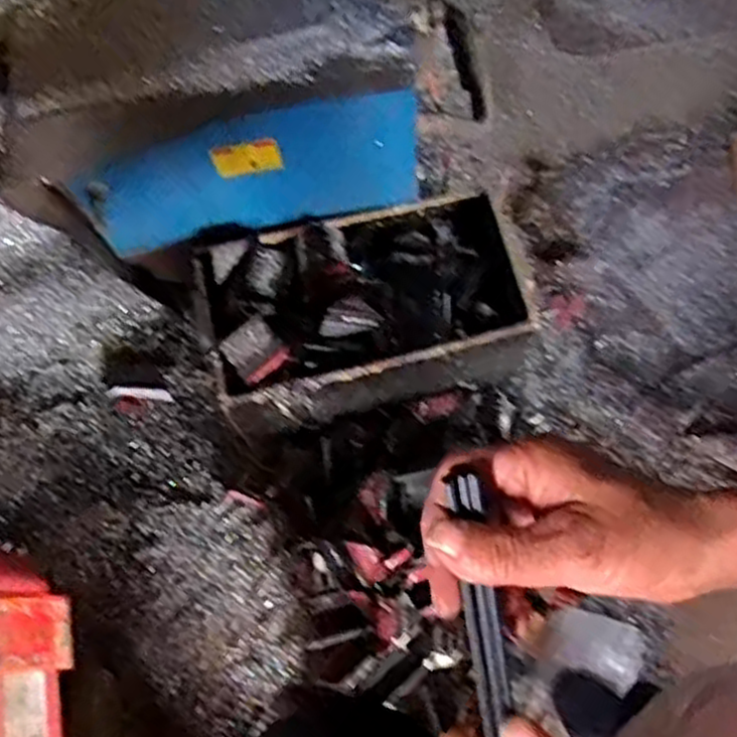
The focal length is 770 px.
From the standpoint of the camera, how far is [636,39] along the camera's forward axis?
1.794 m

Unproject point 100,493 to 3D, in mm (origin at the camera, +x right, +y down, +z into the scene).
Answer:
(-519, 243, 1500)

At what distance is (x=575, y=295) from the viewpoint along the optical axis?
5.201 ft

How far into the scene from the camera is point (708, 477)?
1456 millimetres

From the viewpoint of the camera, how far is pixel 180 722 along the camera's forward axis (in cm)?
135.3

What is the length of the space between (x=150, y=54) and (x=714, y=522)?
0.987 metres

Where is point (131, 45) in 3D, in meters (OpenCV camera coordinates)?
(-0.326, -0.444, 1.066)

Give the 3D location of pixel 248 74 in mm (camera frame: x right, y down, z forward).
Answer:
(-156, -383, 1008)

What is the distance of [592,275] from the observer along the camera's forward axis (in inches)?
62.80

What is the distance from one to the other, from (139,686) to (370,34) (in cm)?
112.9

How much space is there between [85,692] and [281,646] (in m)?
0.335

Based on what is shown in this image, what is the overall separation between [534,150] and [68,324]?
1067 millimetres

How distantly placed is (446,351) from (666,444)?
0.504m

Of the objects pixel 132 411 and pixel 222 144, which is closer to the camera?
pixel 222 144

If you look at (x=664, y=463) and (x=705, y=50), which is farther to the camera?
(x=705, y=50)

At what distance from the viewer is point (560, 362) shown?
1.548 m

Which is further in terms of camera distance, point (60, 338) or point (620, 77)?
point (620, 77)

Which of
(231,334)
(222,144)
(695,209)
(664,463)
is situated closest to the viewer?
(222,144)

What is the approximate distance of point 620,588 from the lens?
0.343m

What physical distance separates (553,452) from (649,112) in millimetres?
1594

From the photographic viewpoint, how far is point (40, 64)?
1.057 m

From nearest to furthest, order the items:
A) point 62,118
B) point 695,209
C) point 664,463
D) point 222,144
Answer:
1. point 62,118
2. point 222,144
3. point 664,463
4. point 695,209

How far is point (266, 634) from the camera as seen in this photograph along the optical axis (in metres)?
1.392
